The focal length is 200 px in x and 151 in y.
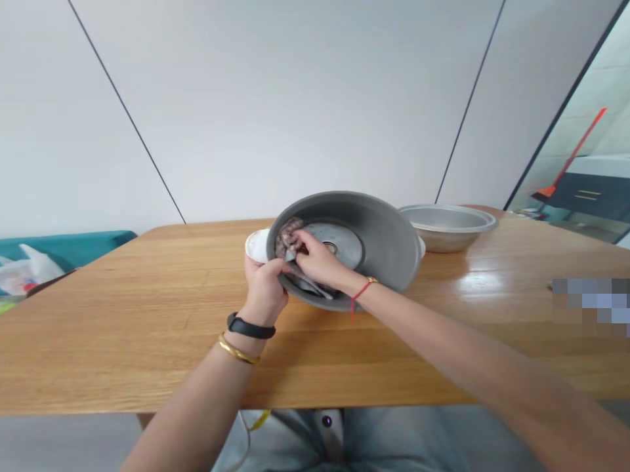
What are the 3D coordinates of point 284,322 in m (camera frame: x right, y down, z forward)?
(-0.060, 0.218, 0.389)

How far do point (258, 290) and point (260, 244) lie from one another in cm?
8.6

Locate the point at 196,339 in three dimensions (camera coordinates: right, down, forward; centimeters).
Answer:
(-21.1, 24.2, 34.4)

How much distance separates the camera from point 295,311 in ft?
1.39

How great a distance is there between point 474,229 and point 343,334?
0.43 meters

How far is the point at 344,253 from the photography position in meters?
0.41

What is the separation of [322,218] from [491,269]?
0.46 m

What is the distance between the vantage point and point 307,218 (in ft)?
1.39

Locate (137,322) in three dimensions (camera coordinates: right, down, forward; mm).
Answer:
(-360, 232, 382)

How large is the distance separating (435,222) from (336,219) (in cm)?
37.0

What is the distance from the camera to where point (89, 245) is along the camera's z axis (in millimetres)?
855

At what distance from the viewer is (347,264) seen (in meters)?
0.41

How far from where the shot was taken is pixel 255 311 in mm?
250

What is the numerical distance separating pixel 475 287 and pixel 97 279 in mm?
968

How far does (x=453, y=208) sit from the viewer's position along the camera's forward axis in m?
0.62

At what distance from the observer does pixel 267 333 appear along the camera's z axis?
258mm

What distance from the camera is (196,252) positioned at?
2.321 feet

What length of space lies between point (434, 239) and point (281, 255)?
44.0 centimetres
